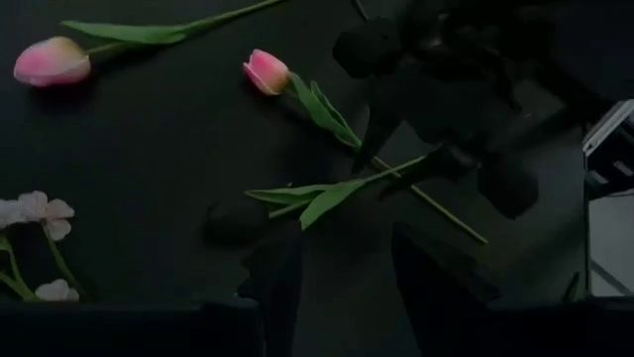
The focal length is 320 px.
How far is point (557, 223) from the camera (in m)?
0.444
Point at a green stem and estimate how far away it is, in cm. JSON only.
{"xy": [62, 267], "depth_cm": 20.7}
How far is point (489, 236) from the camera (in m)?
0.382
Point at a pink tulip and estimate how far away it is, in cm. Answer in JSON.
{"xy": [53, 62], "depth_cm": 23.5}
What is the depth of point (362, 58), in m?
0.249
